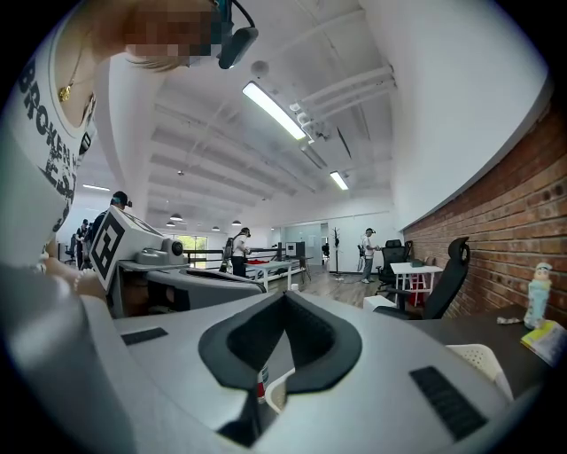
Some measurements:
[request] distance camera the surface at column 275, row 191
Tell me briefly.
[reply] The depth is 19.7 ft.
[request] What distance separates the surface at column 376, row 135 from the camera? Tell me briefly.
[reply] I'd estimate 6.7 ft.
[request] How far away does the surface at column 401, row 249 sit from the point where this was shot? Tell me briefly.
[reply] The surface at column 401, row 249 sits about 7.9 ft away.
